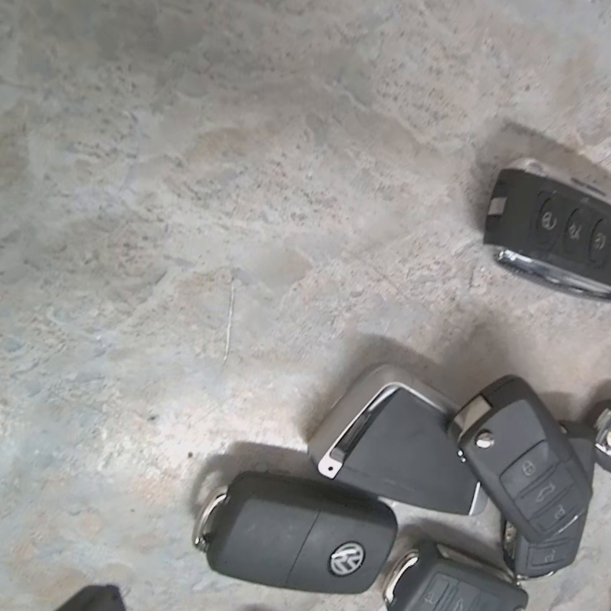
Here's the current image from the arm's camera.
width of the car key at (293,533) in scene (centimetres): 3.5
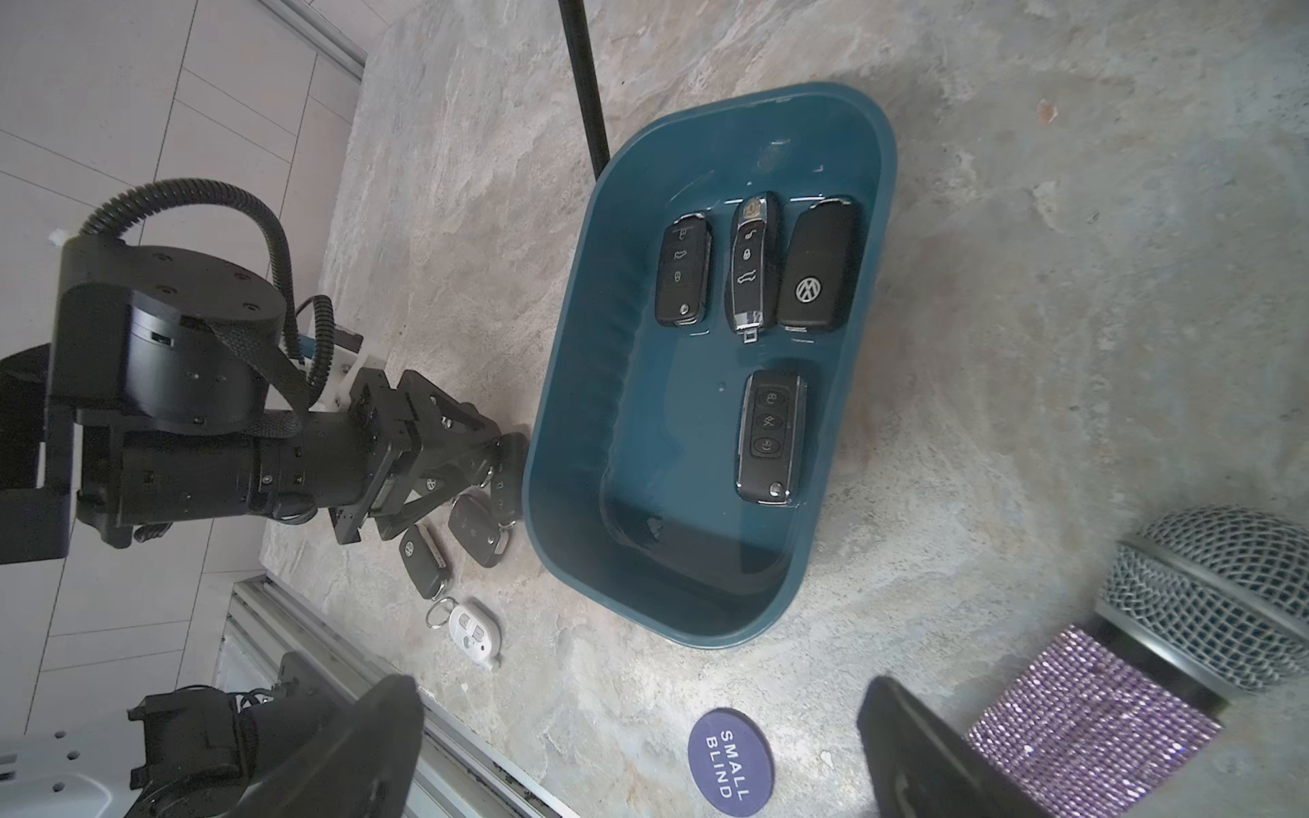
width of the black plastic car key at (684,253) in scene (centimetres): 3.4
